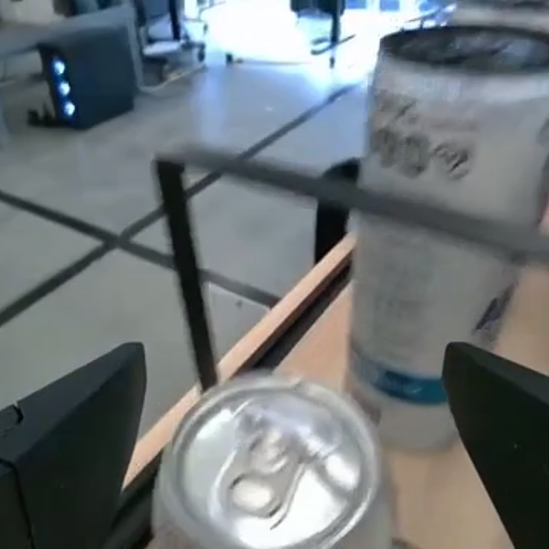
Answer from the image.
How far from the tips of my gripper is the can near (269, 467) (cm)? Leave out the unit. 3.0
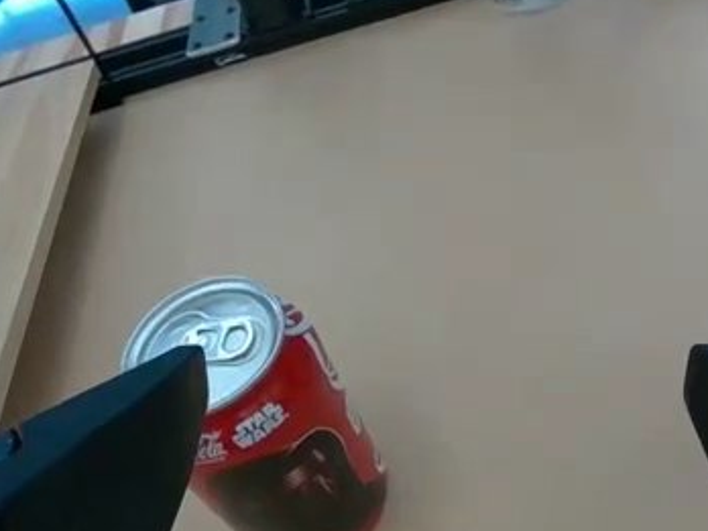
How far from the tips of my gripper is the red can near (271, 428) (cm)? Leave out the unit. 11.1
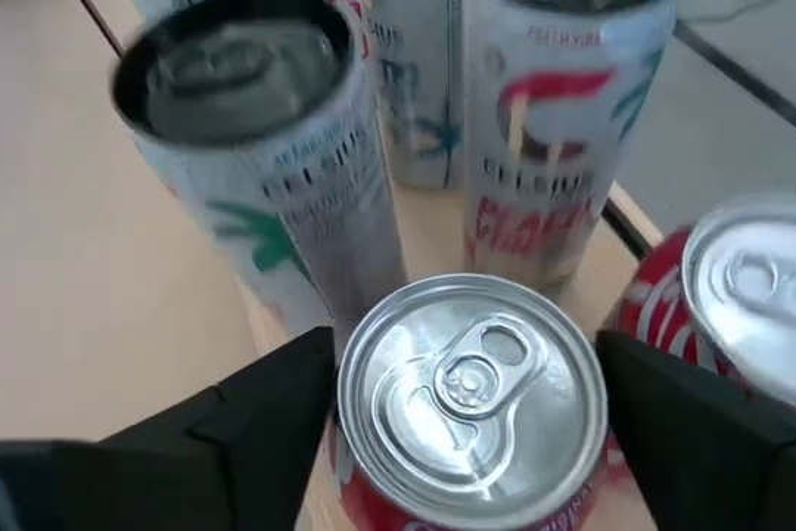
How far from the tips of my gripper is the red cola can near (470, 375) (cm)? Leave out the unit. 1.5
